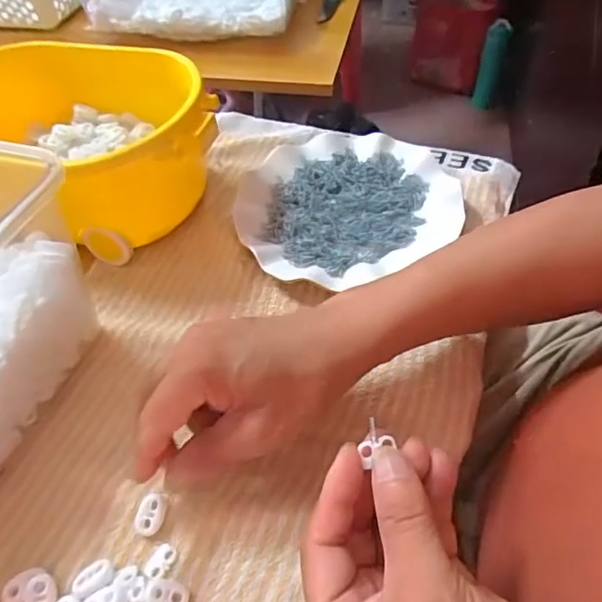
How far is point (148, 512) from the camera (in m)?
0.289
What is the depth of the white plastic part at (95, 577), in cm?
27.7
